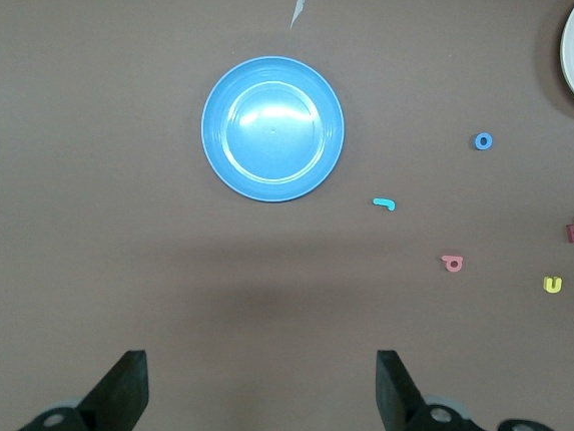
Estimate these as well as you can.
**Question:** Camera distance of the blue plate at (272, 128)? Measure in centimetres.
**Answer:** The blue plate at (272, 128) sits about 55.4 cm away.

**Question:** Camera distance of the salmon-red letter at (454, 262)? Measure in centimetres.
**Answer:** The salmon-red letter at (454, 262) sits about 58.9 cm away.

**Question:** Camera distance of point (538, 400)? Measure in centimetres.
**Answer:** Point (538, 400) sits about 62.5 cm away.

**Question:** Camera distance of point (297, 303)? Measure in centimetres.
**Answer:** Point (297, 303) sits about 59.4 cm away.

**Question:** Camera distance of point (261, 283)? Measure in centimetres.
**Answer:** Point (261, 283) sits about 58.9 cm away.

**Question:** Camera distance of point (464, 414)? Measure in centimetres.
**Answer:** Point (464, 414) sits about 62.6 cm away.

